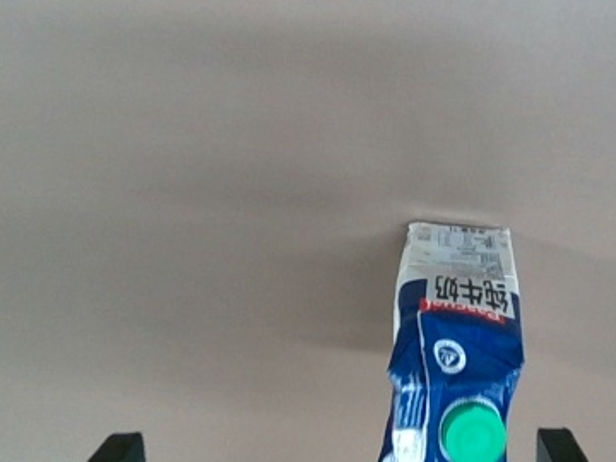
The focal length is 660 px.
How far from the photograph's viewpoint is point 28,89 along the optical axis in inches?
20.76

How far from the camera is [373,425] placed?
0.562 m

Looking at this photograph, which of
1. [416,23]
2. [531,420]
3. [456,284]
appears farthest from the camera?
[531,420]

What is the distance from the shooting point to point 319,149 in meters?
0.492

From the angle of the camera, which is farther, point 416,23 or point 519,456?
point 519,456

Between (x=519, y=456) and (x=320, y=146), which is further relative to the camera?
(x=519, y=456)

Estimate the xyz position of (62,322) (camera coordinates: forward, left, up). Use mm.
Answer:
(594, 207, -77)

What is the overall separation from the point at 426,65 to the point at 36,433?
0.483 meters

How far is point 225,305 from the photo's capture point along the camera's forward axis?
554 millimetres

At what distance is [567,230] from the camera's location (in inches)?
18.51

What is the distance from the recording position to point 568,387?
1.679ft

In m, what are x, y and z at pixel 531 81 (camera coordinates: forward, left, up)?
(0.441, -0.155, 0.104)

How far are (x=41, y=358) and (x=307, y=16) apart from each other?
37.9cm

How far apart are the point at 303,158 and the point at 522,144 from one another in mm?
161

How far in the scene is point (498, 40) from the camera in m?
0.437

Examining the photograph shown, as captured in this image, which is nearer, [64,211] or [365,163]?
[365,163]

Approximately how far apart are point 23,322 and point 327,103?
0.332 m

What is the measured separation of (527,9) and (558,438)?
359mm

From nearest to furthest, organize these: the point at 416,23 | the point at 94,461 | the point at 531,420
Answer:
the point at 94,461
the point at 416,23
the point at 531,420

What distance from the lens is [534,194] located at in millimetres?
467

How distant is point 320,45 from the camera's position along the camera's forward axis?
1.528 ft

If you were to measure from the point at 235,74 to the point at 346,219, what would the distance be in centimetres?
13.5

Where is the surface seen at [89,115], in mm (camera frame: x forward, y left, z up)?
(523, 165, 89)
